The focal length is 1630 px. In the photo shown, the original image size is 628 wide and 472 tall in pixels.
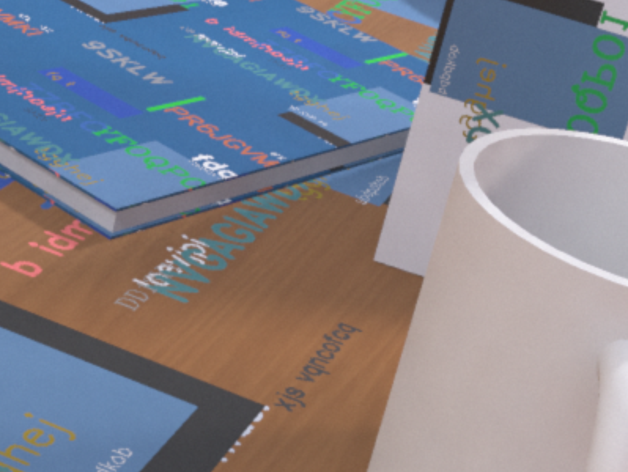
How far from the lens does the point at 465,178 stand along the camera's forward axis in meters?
0.315

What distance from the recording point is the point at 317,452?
1.183ft

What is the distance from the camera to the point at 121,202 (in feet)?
1.406

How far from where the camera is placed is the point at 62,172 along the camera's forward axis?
1.432 feet

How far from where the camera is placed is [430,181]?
439mm

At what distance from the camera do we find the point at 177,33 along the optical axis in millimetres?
555

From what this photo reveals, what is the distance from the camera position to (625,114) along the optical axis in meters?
0.419

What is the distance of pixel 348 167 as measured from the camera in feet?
1.667
